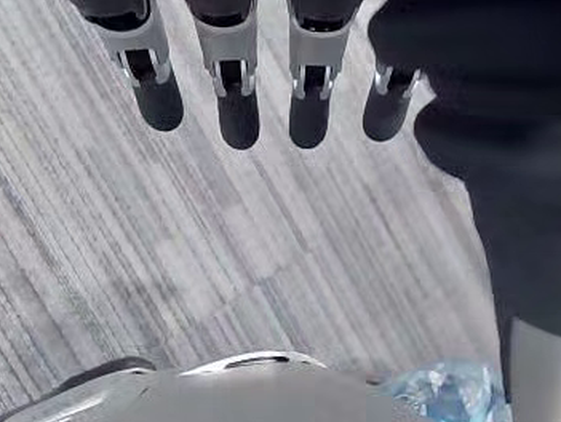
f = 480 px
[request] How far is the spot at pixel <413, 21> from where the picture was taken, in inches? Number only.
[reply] 2.3
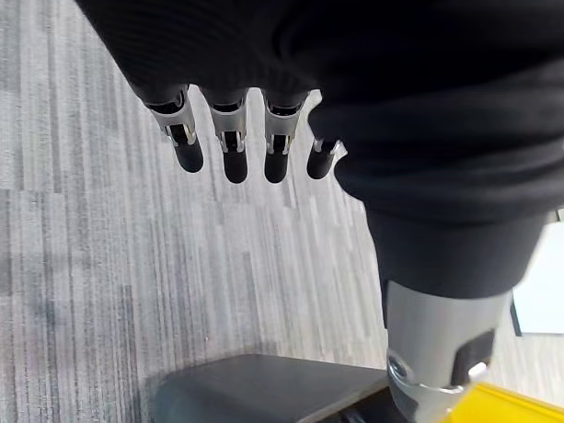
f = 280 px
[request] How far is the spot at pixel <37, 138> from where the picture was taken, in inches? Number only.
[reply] 19.3
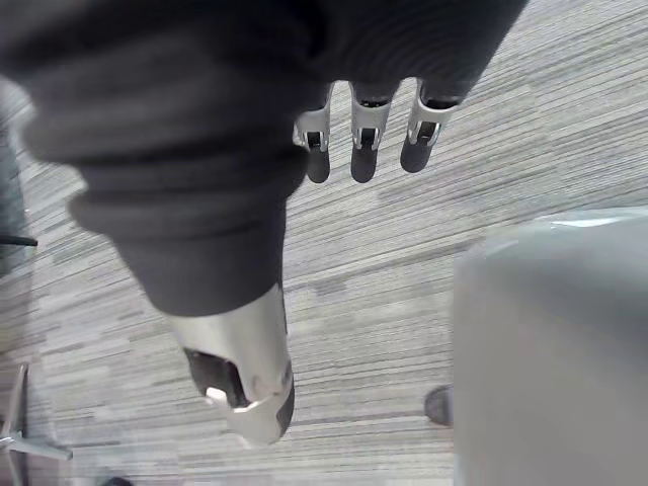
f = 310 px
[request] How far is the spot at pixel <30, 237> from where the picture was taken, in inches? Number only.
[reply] 36.3
